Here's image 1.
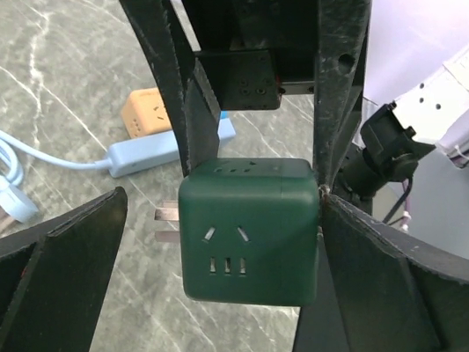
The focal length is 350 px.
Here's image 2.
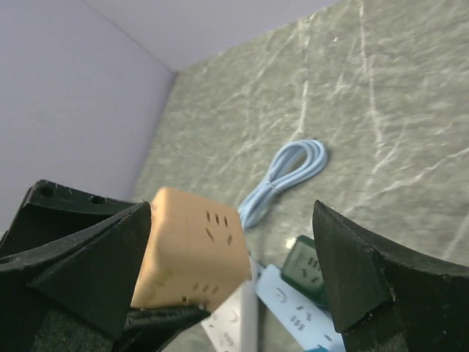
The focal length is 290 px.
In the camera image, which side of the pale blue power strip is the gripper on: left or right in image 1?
right
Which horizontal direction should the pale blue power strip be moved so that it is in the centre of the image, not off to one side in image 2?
left
